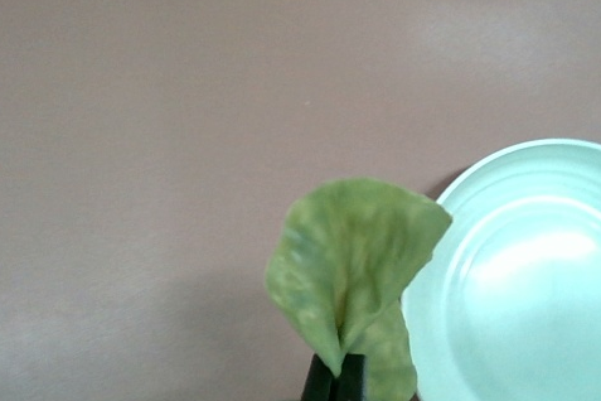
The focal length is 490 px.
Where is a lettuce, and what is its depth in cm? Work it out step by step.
Pixel: (358, 238)
Endpoints: (332, 371), (372, 179)
Size in the image = sqrt((372 - 332)^2 + (371 - 179)^2) = 196 px
Actual size: about 6.0 cm
Depth = focal length * actual size / size in the image = 490 * 6.0 / 196 = 15.0 cm
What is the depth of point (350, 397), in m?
0.13
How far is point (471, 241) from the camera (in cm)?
28.2
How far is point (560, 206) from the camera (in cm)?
29.4
